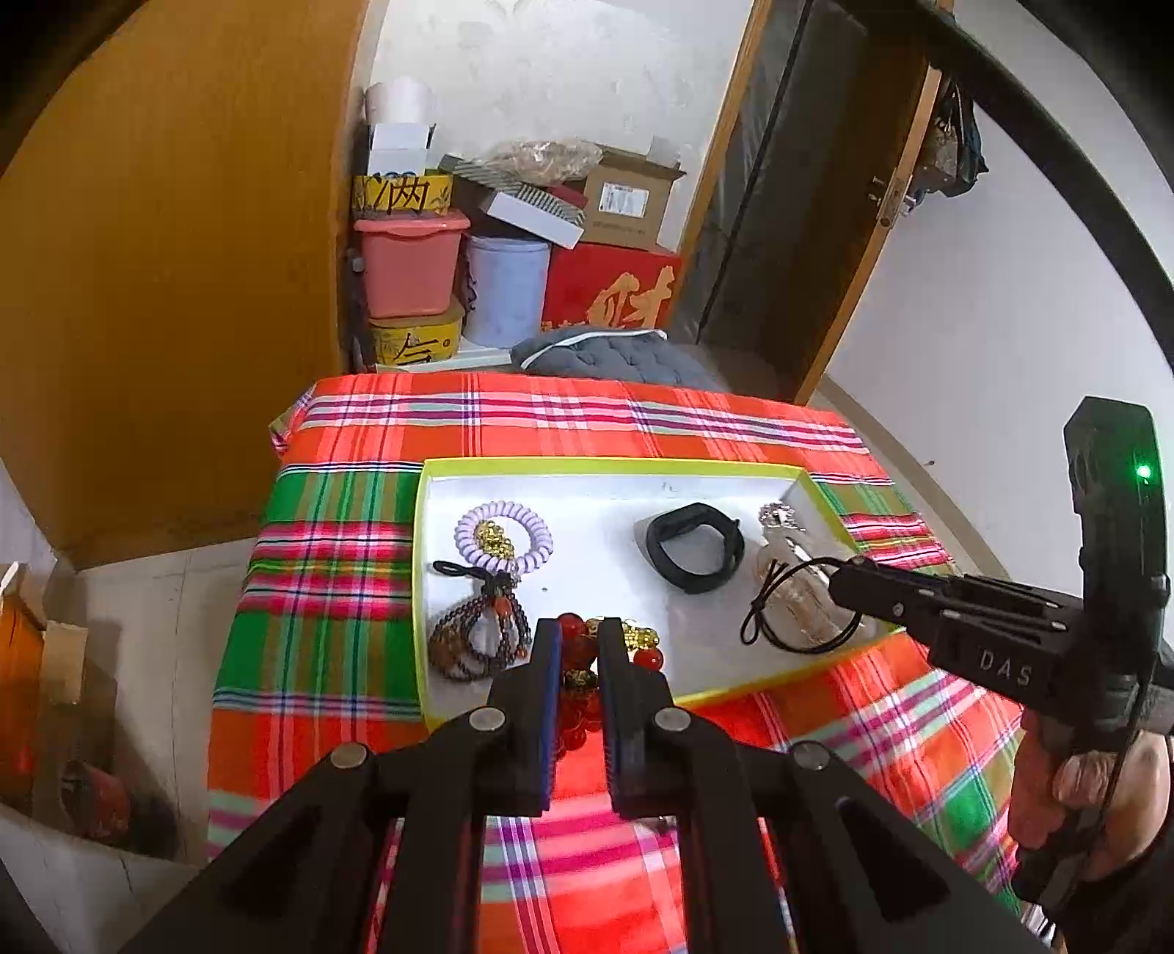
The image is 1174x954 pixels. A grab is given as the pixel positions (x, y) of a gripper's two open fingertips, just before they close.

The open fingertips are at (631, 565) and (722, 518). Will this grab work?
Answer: Yes

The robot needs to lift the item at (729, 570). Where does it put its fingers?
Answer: [[663, 509], [730, 602]]

